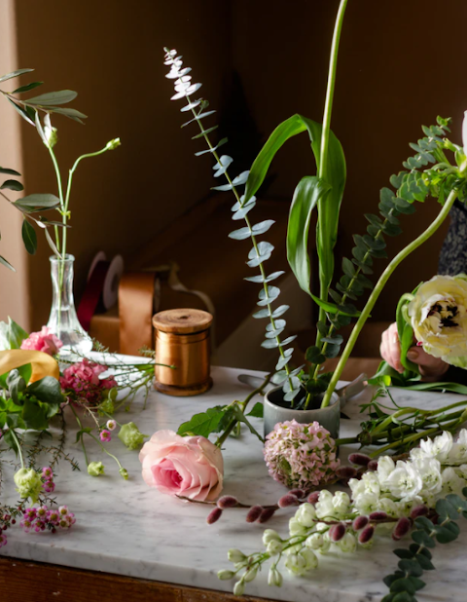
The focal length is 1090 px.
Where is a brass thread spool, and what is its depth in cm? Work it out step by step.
Position in the image: (183, 352)
Endpoints: (182, 309), (183, 395)
Size in pixels = √((183 − 182)² + (395 − 309)²) = 86 px
Physical size ≈ 11.6 cm
Distance = focal length × physical size / size in pixels = 1090 × 11.6 / 86 = 147.0 cm
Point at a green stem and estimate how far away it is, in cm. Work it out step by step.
Position in the image: (379, 289)
Endpoints: (321, 406), (453, 190)
Size in pixels = √((453 − 321)² + (406 − 190)²) = 253 px
Physical size ≈ 27.6 cm
Distance = focal length × physical size / size in pixels = 1090 × 27.6 / 253 = 118.9 cm
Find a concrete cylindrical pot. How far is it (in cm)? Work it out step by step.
Position in the image: (301, 416)
Endpoints: (264, 407), (340, 418)
Size in pixels = √((340 − 264)² + (418 − 407)²) = 77 px
Physical size ≈ 8.9 cm
Distance = focal length × physical size / size in pixels = 1090 × 8.9 / 77 = 126.0 cm
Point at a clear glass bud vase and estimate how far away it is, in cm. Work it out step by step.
Position in the image: (66, 309)
Endpoints: (54, 255), (73, 353)
Size in pixels = √((73 − 54)² + (353 − 255)²) = 100 px
Physical size ≈ 14.2 cm
Distance = focal length × physical size / size in pixels = 1090 × 14.2 / 100 = 154.8 cm
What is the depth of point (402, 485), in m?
1.125
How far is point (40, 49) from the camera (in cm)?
197.6
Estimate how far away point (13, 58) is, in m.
1.890
